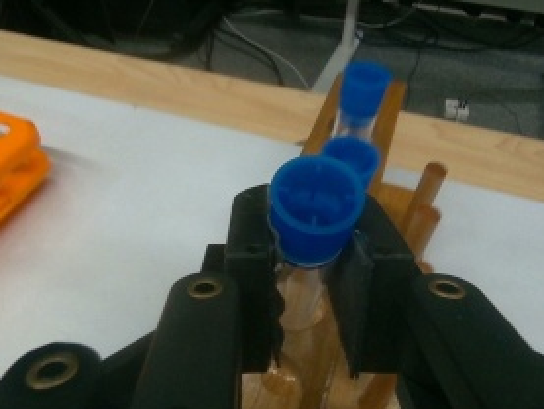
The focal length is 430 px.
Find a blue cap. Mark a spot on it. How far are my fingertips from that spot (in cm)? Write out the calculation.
Where the fingertips would meet: pixel (292, 224), depth ≈ 11.2 cm
Blue cap: pixel (319, 195), depth ≈ 9.2 cm
Forward = object depth − fingertip depth = 9.2 − 11.2 = -2.0 cm
Right of the fingertips ≈ 0.4 cm
Down from the fingertips ≈ -0.7 cm
Distance = √(forward² + right² + down²) = √((-2.0)² + 0.4² + (-0.7)²) = 2.2 cm
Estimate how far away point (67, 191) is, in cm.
28.3
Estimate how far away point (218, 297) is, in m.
0.07
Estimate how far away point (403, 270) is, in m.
0.08
